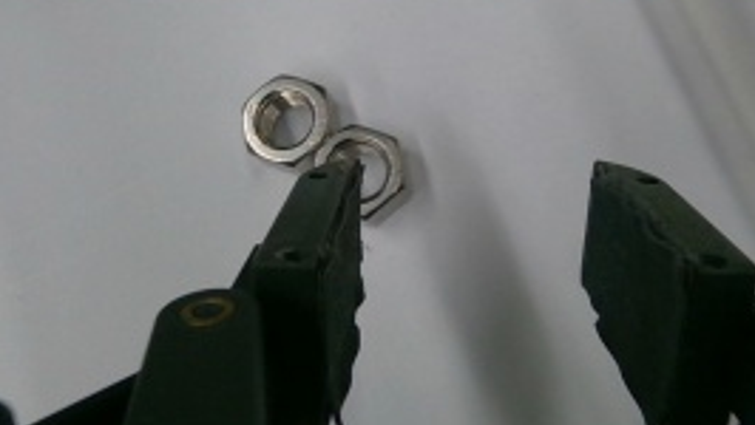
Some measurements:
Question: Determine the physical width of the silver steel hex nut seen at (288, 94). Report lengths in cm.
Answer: About 2.3 centimetres.

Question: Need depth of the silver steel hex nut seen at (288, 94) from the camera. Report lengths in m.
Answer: That's 0.159 metres.

